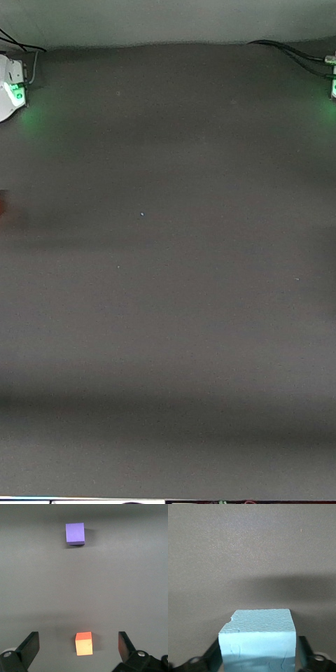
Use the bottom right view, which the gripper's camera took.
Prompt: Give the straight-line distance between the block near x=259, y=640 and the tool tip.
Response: 0.065 m

